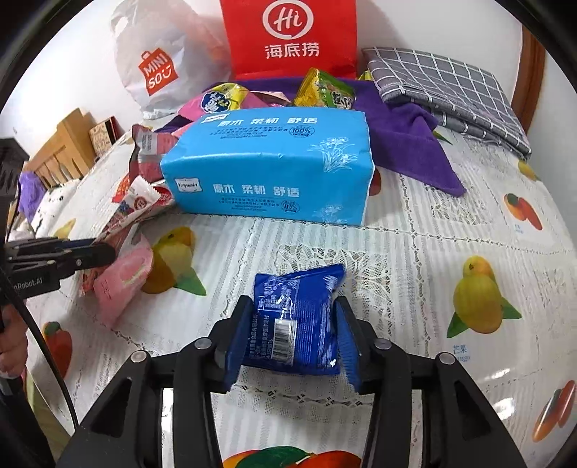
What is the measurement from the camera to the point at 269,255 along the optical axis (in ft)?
0.501

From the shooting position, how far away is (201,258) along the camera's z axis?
15.5 cm

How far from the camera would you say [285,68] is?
307 millimetres

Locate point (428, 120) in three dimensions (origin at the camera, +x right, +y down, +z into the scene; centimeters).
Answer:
(16.4, -15.1, 19.9)

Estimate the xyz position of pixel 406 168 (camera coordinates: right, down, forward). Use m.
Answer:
(0.111, -0.075, 0.188)

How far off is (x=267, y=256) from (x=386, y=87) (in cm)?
29.6

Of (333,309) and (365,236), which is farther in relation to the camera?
(365,236)

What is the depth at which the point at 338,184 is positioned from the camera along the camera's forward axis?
13.3 cm

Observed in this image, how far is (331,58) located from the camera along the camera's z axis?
27.5 centimetres

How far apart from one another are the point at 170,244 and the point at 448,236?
0.230 m

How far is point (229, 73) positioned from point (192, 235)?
0.388 meters

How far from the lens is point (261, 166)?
5.26 inches

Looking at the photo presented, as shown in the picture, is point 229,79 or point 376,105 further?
point 229,79

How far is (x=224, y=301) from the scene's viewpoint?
13.4 cm

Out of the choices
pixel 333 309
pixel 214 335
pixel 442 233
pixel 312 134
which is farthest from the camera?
pixel 442 233

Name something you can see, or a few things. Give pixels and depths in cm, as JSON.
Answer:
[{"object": "blue snack packet", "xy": [299, 317], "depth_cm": 10.6}, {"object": "fruit-print tablecloth", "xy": [432, 252], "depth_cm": 14.3}, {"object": "grey checked cloth", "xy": [443, 86], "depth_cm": 25.2}]

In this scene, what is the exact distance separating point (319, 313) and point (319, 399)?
1.92 inches

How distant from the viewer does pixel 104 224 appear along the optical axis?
19.1 centimetres
